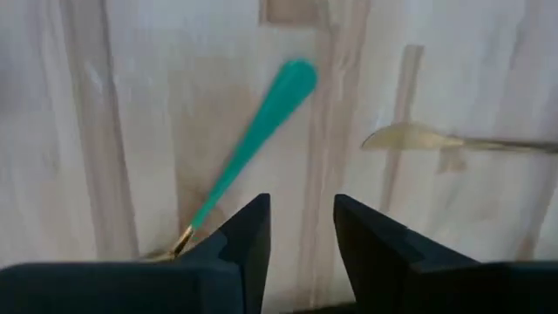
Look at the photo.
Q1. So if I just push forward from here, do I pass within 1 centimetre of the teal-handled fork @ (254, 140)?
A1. no

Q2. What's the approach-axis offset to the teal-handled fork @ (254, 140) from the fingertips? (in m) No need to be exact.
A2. 0.06

